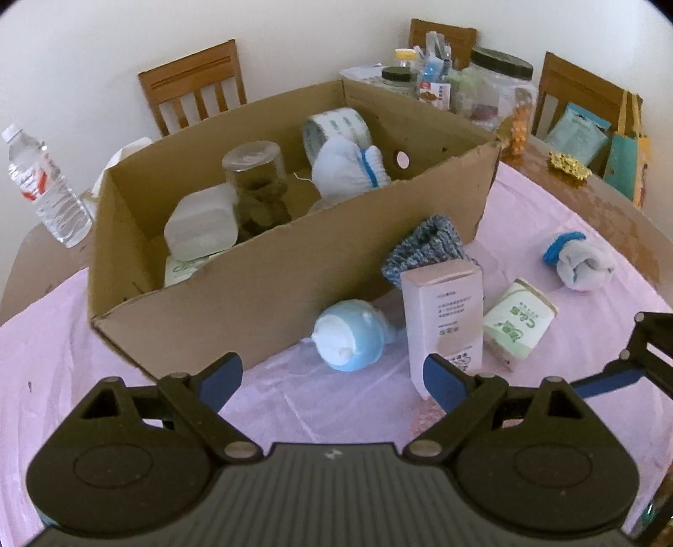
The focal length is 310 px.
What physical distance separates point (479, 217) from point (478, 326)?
12.0cm

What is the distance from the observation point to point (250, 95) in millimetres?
1006

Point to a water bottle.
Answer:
(46,185)

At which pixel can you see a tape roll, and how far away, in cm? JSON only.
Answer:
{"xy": [336, 126], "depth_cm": 26.4}

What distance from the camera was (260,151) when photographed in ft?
0.724

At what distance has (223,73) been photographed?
0.866 metres

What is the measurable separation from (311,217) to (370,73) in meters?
1.096

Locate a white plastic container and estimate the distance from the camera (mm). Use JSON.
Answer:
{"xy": [202, 227], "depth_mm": 228}

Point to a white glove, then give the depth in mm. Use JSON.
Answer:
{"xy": [348, 168], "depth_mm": 245}

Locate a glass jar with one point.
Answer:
(258, 185)

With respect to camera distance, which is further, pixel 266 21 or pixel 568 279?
pixel 266 21

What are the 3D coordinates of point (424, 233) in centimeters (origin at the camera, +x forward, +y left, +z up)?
(17.7, -5.4, 3.0)

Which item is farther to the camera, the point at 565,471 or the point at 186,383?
the point at 186,383

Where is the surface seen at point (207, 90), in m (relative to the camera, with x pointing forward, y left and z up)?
(0.893, 0.442, 0.685)

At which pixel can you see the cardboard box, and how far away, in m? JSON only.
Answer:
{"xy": [274, 294], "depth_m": 0.157}

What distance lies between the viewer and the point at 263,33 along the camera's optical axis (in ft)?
2.762

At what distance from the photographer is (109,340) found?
0.119m

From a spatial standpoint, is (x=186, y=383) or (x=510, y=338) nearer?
(x=186, y=383)

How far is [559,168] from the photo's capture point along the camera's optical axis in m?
0.324

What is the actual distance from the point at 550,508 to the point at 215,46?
3.995 feet

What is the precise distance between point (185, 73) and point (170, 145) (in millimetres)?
879

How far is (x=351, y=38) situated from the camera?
98.8cm

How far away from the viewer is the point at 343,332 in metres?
0.169
